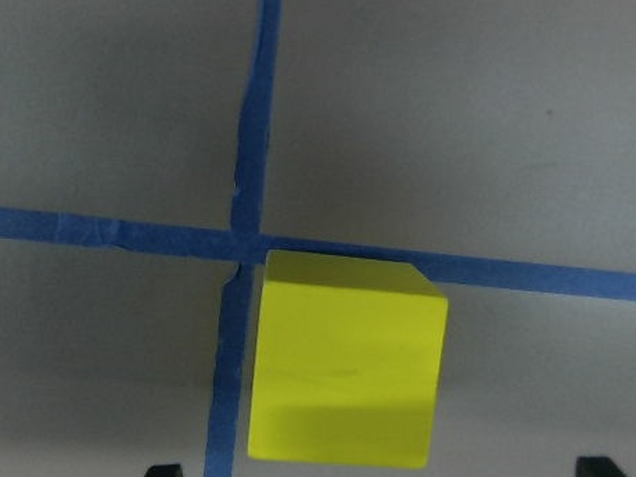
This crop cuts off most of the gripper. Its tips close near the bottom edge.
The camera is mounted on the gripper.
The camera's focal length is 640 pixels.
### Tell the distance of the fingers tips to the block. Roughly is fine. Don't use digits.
Three centimetres

